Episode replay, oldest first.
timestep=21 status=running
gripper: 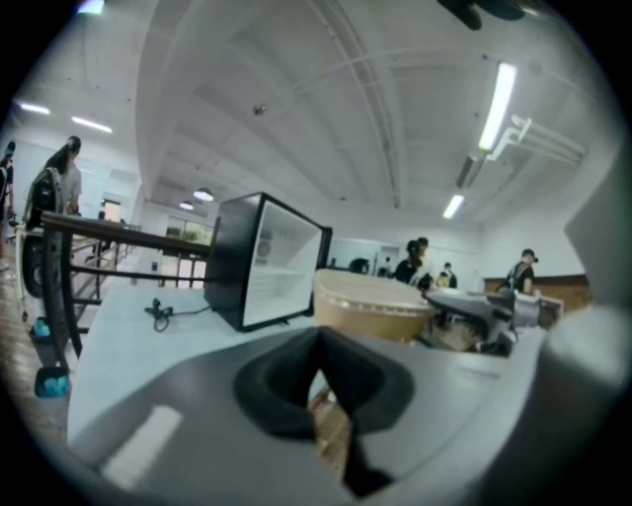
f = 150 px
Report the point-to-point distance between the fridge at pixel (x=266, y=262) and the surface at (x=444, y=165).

They're about 3629 millimetres apart.

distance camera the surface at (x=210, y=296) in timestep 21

It's roughly 509 millimetres from the lens.

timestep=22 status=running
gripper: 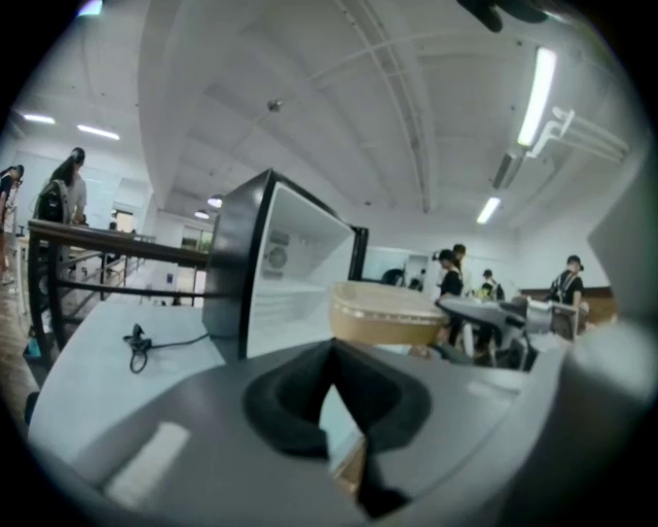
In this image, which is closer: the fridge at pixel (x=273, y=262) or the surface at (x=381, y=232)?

The fridge at pixel (x=273, y=262).

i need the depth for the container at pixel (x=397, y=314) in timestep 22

148 millimetres from the camera.

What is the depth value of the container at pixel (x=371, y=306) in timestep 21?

The depth is 140 millimetres.

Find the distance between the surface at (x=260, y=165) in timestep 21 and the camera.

About 3351 millimetres from the camera.

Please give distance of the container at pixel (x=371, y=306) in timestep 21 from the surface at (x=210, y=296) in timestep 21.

That's roughly 616 millimetres.

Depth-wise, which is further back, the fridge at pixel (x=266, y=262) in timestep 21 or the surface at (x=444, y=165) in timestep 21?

The surface at (x=444, y=165) in timestep 21 is more distant.

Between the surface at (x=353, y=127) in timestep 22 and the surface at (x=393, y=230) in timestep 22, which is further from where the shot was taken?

The surface at (x=393, y=230) in timestep 22 is further.

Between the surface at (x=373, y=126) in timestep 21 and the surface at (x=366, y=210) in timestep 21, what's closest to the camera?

The surface at (x=373, y=126) in timestep 21 is the nearer one.

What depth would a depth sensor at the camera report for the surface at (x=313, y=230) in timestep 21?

About 716 millimetres.

